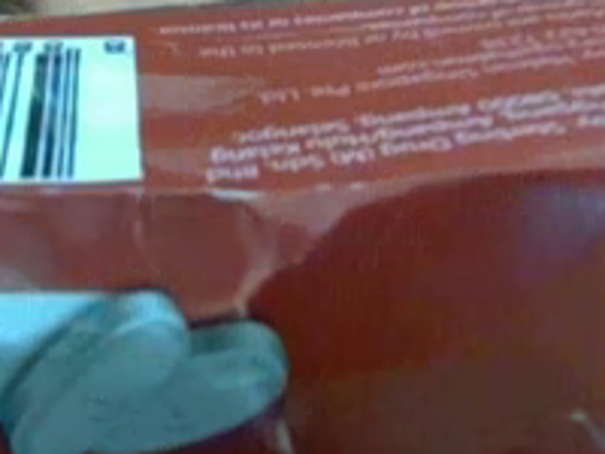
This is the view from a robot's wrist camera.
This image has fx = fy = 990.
Operator: Estimate how far point (x=95, y=282) lies from point (x=352, y=89) in the physical scene. Round it.
Robot: 1 in.
Operator: In this picture, how far from the camera is point (x=95, y=282)? Round it.
Robot: 2 in.
Operator: What is the distance between the camera and point (x=243, y=59)? Round it.
Robot: 3 in.
